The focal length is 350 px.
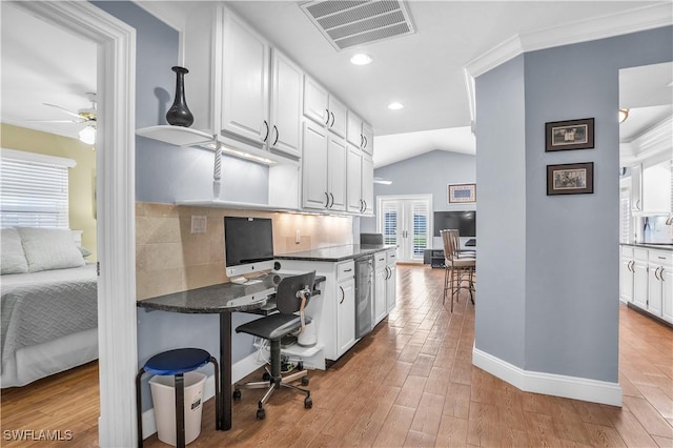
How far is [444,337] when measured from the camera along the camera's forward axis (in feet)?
12.1

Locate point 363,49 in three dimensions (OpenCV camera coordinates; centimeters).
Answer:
(21, -135, 270)

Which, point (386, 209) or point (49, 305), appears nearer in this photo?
point (49, 305)

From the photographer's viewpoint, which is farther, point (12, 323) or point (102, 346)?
point (12, 323)

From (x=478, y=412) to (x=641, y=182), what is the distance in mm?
4666

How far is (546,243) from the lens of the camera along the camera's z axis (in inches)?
97.8

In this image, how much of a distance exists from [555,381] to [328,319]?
5.54ft

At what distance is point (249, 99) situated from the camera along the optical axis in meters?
2.36

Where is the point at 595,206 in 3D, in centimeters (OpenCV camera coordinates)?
(178, -12, 238)

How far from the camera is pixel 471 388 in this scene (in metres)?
2.52

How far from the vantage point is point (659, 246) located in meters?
3.97

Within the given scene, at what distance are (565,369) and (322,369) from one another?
1775 millimetres

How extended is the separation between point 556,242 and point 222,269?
2.40 m

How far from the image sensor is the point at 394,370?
9.35 ft

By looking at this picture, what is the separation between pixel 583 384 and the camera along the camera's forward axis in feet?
7.81

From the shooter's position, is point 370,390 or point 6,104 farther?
point 6,104

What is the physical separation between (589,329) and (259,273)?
2452mm

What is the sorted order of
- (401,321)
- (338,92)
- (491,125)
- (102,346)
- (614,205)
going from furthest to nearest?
(401,321)
(338,92)
(491,125)
(614,205)
(102,346)

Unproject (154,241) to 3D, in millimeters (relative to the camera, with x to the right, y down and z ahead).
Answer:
(-1050, 100, 1997)

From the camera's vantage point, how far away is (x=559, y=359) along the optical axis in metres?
2.45

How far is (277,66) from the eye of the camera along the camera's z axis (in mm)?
2627

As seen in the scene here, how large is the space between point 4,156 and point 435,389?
524cm

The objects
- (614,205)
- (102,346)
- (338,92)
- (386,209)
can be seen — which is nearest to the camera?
(102,346)
